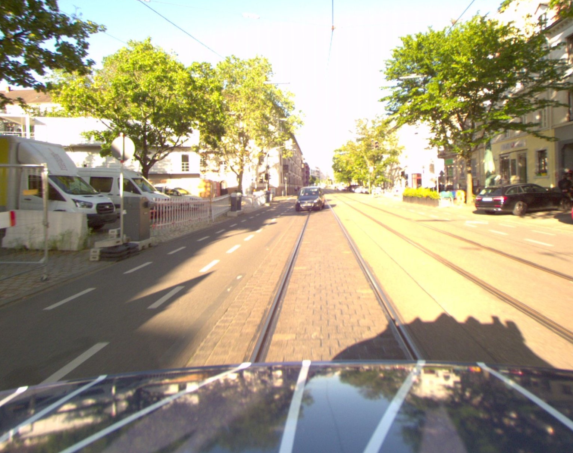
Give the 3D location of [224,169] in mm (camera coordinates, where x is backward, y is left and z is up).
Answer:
(-62196, 11121, 10597)

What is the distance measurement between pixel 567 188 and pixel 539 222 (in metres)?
6.57

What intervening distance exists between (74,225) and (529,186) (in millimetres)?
25853

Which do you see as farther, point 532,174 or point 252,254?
point 532,174

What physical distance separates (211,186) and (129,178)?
61.5 feet

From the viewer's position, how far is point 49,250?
9.15 meters

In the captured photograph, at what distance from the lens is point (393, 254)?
27.0 ft

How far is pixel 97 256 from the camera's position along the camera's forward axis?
8174mm

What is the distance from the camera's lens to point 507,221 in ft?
47.7

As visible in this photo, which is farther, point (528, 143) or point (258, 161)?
point (258, 161)

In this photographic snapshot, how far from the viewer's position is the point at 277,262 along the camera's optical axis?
789 centimetres

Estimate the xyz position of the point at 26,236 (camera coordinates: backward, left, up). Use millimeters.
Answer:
(-9365, 6720, -203)

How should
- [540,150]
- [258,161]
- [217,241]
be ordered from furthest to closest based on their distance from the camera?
[258,161] > [540,150] > [217,241]

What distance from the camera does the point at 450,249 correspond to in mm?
8615

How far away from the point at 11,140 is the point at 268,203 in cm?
2288

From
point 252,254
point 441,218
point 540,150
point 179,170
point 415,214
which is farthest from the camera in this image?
point 179,170

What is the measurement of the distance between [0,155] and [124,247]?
6.70 meters

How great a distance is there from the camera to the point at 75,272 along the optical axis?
25.7 feet

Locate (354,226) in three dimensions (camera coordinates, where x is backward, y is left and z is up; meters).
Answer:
(-14.04, -2.87, 0.03)

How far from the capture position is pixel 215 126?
20.2 metres

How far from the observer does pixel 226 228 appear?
14.9 m

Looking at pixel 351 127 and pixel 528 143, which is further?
pixel 351 127

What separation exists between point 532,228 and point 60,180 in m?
17.1
